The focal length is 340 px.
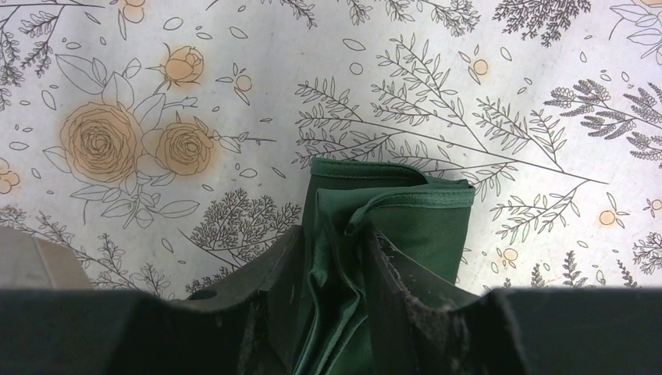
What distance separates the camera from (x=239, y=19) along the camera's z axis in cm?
16.0

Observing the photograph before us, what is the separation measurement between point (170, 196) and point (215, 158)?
0.031 meters

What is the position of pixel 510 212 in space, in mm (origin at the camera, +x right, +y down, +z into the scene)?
(93, 11, 178)

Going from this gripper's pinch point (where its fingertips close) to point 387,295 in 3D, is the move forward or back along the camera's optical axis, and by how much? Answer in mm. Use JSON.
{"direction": "back", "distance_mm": 75}

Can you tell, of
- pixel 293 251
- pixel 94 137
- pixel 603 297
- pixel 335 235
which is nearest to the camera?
pixel 603 297

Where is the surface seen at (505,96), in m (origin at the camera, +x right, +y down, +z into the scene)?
(0.087, -0.048, 0.170)

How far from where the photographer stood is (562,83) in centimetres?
17.0

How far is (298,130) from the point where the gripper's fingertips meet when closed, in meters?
0.055

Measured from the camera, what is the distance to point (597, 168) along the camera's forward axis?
0.177 metres

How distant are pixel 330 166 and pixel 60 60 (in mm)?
138

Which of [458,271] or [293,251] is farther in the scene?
[458,271]

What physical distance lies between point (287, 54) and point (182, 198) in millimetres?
89

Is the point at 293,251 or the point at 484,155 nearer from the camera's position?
the point at 293,251

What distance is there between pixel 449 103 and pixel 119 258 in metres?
0.187

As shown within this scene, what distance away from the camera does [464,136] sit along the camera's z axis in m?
0.172

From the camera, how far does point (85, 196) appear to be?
6.64 inches

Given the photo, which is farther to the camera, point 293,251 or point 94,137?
point 94,137

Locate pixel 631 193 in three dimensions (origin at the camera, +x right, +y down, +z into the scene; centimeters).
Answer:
(16.0, 0.1, 17.9)

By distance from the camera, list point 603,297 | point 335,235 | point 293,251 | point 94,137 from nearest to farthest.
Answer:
point 603,297 < point 293,251 < point 335,235 < point 94,137

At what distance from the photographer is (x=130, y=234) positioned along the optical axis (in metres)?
0.172

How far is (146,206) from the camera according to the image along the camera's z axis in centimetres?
17.1

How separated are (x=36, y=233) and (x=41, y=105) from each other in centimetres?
6.4

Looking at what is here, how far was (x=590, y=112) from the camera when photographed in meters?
0.173

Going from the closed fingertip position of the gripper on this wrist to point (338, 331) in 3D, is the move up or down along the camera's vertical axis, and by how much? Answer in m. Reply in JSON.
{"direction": "down", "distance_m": 0.047}

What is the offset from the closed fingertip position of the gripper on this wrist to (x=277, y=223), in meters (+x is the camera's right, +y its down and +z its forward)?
(-0.028, -0.002, 0.025)

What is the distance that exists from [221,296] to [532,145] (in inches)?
6.65

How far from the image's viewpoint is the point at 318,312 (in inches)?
6.03
